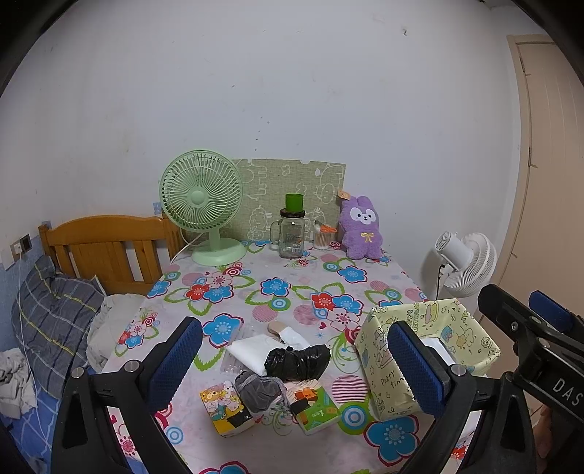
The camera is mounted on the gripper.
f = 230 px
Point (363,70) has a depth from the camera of 55 cm.
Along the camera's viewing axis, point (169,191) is 47 cm out.
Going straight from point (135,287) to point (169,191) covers 57 cm.
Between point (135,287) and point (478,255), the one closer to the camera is point (478,255).
